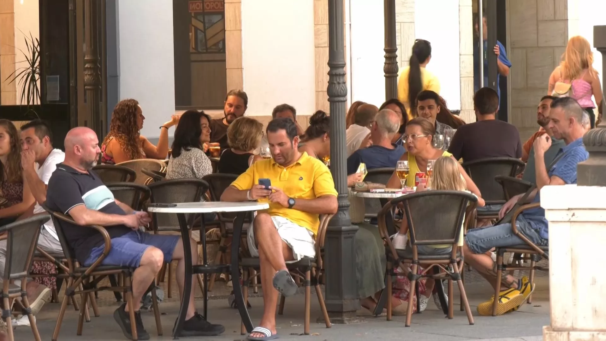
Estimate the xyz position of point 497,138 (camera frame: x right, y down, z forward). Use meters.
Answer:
(1.64, -0.27, 18.44)

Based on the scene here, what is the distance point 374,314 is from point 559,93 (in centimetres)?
894

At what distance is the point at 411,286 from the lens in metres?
13.3

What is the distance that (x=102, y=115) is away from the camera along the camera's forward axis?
911 inches

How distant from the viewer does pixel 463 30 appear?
29.9 m

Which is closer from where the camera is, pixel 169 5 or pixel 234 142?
pixel 234 142

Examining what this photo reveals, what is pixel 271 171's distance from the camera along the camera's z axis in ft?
44.5

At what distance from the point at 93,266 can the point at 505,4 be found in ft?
66.0

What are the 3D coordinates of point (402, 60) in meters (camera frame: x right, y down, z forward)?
(1.37, -1.50, 29.92)

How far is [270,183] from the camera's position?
43.1 feet

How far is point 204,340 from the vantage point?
12883 mm

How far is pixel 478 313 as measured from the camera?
1422 cm

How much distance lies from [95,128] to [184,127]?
20.5 feet

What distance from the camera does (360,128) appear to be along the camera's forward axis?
63.1 ft

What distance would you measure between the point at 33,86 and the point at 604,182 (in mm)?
16180

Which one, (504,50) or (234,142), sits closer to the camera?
(234,142)

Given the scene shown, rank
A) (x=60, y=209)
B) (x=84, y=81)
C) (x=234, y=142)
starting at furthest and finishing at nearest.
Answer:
(x=84, y=81), (x=234, y=142), (x=60, y=209)

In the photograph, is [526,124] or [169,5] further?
[526,124]

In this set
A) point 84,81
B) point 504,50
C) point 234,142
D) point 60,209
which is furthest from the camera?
point 504,50

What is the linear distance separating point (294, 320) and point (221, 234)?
2.12 meters

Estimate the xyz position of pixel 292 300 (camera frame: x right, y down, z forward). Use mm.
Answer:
(-73, 928, 15602)

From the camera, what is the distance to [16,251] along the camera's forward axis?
456 inches

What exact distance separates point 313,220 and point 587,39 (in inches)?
688
